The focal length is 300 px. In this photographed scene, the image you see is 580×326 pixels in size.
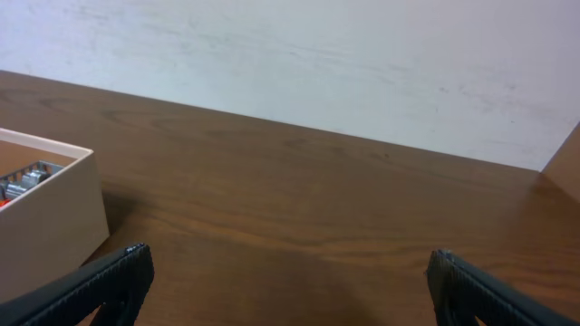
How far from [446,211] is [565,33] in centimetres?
37.8

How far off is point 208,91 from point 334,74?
248mm

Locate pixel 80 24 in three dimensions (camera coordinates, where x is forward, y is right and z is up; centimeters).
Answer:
(53.8, -38.3, 25.3)

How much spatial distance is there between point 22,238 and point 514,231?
22.01 inches

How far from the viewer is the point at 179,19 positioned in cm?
52.0

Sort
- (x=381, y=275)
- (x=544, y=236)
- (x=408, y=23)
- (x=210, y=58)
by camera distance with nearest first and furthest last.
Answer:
(x=381, y=275) < (x=544, y=236) < (x=408, y=23) < (x=210, y=58)

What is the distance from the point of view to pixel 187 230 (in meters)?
0.32

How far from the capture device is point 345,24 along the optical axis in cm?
50.9

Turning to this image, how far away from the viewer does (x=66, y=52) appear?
0.57 meters

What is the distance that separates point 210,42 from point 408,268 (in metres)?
0.48

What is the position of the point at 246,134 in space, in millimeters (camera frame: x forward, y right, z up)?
(536, -75, 50)

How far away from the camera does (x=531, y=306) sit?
61 mm

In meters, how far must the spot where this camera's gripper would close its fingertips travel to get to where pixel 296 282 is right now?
0.21

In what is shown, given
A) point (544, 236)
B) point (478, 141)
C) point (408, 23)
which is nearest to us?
point (544, 236)

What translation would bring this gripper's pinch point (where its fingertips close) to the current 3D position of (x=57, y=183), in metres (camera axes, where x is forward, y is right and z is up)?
(0.114, -0.165, 0.019)

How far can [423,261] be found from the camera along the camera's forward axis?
0.34 m

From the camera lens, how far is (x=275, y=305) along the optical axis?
0.27 meters

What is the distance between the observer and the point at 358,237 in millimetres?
358

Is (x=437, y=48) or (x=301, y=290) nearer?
(x=301, y=290)

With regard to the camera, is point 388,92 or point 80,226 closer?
point 80,226

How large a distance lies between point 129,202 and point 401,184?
0.40 metres

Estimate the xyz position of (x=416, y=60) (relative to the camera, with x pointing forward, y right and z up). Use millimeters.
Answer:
(531, 234, 184)

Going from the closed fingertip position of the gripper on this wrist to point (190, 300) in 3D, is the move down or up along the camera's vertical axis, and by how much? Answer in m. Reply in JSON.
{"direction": "down", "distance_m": 0.086}

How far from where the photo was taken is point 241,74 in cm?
56.4

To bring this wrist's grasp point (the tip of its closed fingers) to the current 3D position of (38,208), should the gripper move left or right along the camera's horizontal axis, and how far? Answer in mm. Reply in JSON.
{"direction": "left", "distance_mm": 169}

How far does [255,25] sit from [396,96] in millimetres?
295
